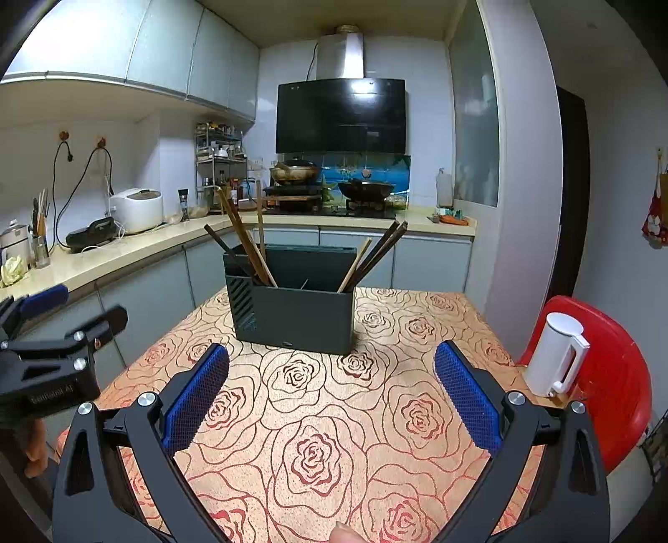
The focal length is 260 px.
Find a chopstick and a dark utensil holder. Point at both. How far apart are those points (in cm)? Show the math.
Chopstick: at (360, 274), depth ≈ 35.4 cm
Dark utensil holder: at (312, 317), depth ≈ 39.3 cm
Offset across the image ≈ 9.7 cm
Depth offset = 39.3 - 35.4 = 3.9 cm
Straight-line distance = sqrt(offset across the image^2 + depth offset^2) = sqrt(9.7^2 + 3.9^2) = 10.5 cm
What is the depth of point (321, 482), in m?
0.197
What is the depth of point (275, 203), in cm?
168.7
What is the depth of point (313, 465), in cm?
21.7
